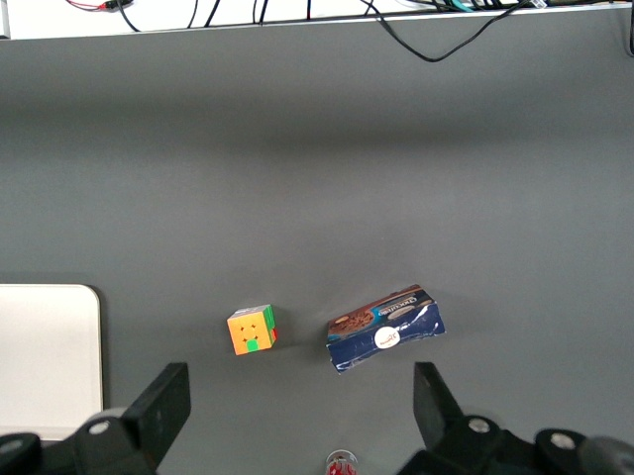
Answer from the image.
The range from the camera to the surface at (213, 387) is 25.5 inches.
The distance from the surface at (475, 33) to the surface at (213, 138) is 17.1 inches.
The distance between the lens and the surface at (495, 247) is 24.5 inches.
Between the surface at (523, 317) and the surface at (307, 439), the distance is 15.8 inches.
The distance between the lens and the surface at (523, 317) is 24.7 inches.
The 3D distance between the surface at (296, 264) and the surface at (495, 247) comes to 12.5 inches.
